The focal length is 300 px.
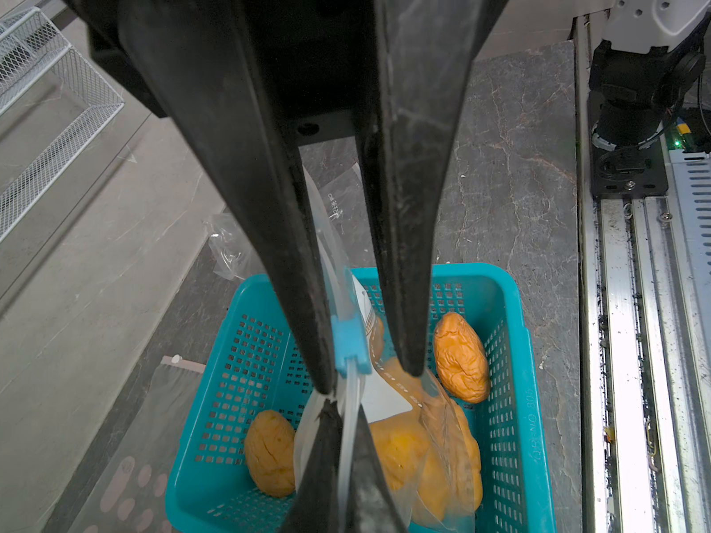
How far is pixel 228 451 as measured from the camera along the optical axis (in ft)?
1.225

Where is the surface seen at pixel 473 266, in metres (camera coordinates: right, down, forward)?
(0.117, -0.001, 0.304)

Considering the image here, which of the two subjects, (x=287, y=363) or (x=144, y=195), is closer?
(x=287, y=363)

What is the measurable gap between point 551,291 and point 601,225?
110 millimetres

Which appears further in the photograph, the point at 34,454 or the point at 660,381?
the point at 34,454

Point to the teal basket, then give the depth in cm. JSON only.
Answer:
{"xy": [518, 369], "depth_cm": 25.1}

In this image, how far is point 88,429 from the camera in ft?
1.776

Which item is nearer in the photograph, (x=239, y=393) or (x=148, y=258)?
(x=239, y=393)

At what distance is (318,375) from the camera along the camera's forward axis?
0.075 m

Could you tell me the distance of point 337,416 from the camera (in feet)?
0.268

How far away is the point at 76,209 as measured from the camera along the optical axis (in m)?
0.503

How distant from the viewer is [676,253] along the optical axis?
345 millimetres

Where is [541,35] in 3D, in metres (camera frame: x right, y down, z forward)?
(0.381, -0.446, 0.612)

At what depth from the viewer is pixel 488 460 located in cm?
30.1

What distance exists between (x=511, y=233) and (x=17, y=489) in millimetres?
852

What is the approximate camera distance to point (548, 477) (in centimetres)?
21.8

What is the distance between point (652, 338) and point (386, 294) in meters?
0.388

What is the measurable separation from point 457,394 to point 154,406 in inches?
19.16

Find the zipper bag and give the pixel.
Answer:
(387, 397)

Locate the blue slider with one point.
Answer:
(349,341)
